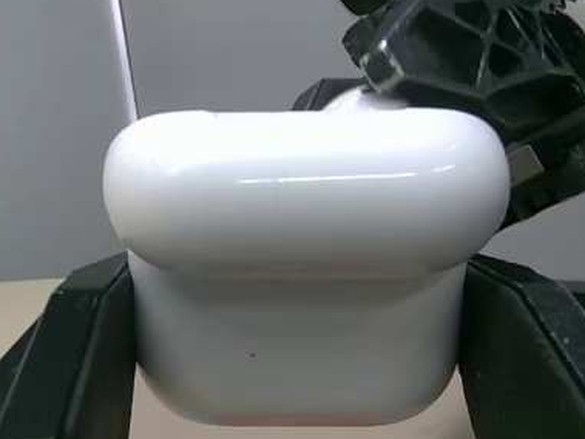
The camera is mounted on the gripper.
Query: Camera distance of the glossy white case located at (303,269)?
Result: 7.6 cm
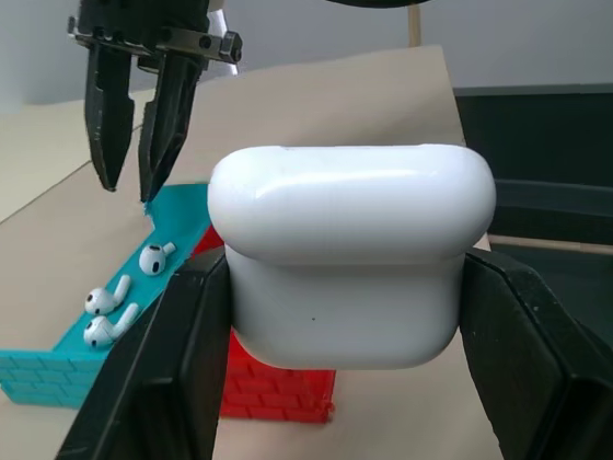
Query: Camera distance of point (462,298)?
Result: 9.1 cm
